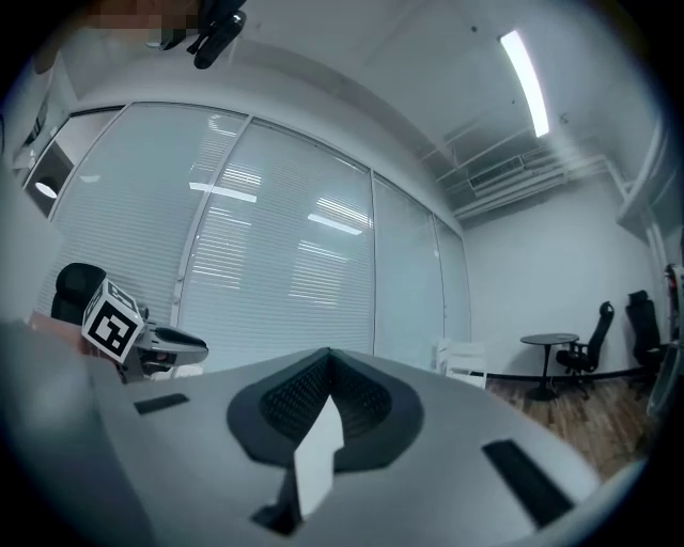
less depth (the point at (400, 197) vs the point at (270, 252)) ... point at (270, 252)
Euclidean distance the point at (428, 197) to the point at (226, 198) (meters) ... 2.114
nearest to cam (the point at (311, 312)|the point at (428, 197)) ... point at (311, 312)
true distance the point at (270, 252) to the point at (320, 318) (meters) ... 0.421
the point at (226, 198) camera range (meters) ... 0.682
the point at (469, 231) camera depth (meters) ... 2.284
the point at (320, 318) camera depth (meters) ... 0.828
